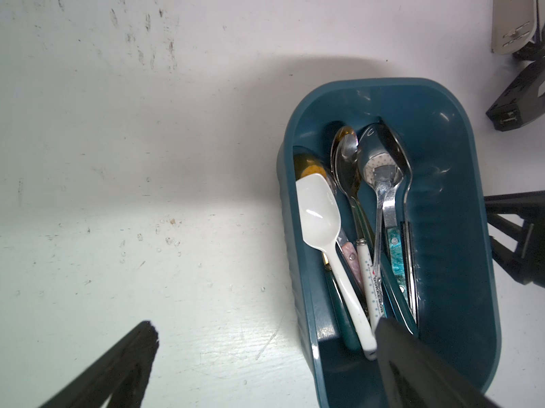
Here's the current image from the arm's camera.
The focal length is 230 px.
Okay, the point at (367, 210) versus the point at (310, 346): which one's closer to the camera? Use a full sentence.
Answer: Out of the point at (367, 210) and the point at (310, 346), closest to the camera is the point at (310, 346).
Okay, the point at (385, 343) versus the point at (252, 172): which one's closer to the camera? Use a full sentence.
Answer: Out of the point at (385, 343) and the point at (252, 172), closest to the camera is the point at (385, 343).
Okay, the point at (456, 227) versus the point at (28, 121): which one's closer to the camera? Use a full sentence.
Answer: Out of the point at (456, 227) and the point at (28, 121), closest to the camera is the point at (28, 121).
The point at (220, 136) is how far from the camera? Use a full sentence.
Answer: The depth at the point at (220, 136) is 0.205 m.
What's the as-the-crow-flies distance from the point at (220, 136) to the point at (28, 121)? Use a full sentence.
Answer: A string stretched from the point at (220, 136) to the point at (28, 121) would measure 0.142 m.
